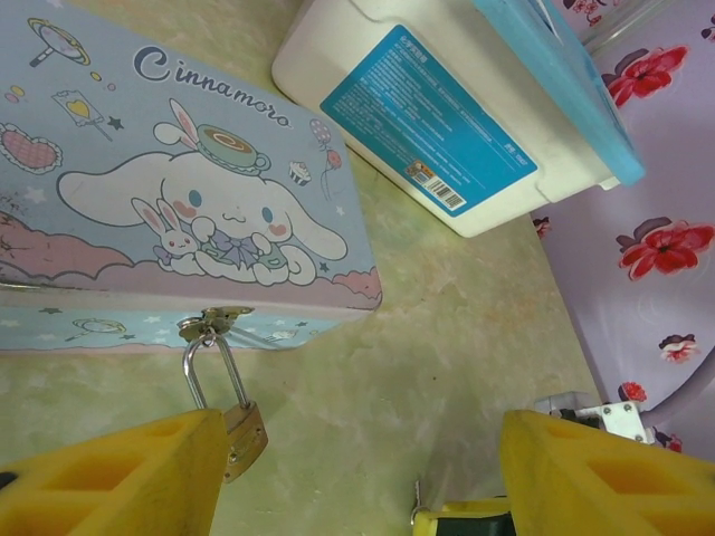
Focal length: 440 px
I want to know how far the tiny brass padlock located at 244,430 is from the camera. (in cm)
21.0 centimeters
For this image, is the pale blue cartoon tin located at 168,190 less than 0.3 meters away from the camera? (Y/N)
Y
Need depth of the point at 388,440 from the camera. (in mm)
296 millimeters
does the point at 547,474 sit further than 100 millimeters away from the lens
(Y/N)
N
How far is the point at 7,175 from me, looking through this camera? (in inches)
5.4 inches
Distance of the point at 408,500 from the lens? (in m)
0.285 meters
